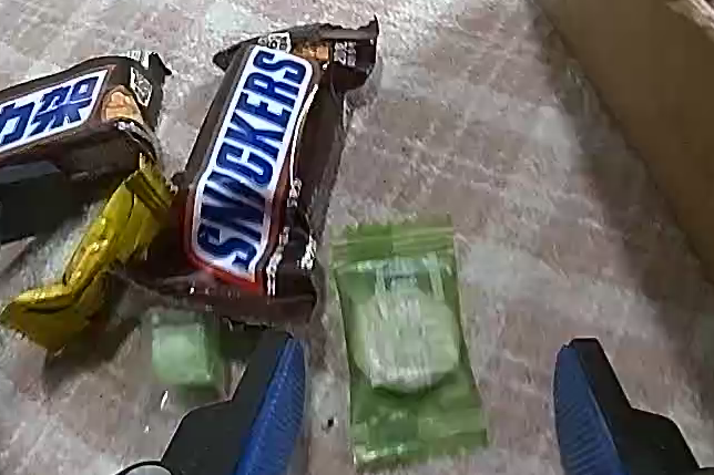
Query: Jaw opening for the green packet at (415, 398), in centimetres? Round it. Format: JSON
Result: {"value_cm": 2}
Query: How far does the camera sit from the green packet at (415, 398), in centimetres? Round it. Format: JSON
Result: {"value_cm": 12}
